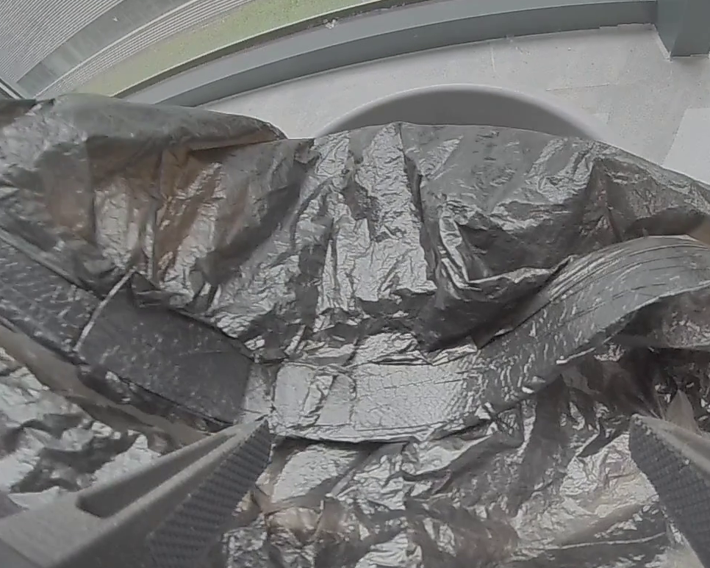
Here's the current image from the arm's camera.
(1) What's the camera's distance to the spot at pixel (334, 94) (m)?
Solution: 0.555 m
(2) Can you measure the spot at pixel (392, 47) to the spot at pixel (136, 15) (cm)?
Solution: 50.4 cm
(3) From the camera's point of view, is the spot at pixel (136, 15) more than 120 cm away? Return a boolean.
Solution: false
